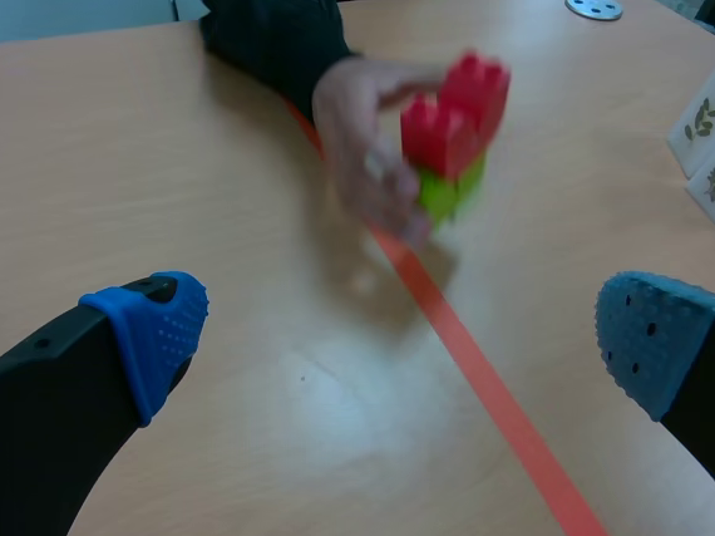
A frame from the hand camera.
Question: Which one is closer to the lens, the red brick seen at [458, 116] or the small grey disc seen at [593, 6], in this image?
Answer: red brick

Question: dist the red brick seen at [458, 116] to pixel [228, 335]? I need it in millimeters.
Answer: 180

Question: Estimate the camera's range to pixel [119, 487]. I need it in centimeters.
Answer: 23.7

